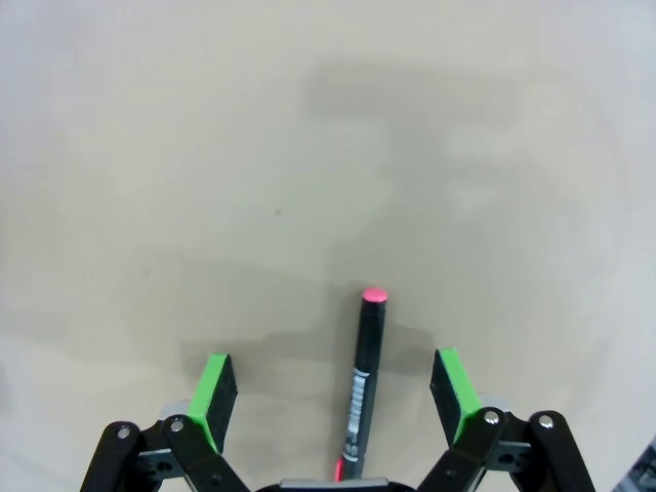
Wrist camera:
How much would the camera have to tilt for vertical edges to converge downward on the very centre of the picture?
Around 16°

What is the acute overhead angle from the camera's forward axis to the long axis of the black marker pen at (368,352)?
Around 9°

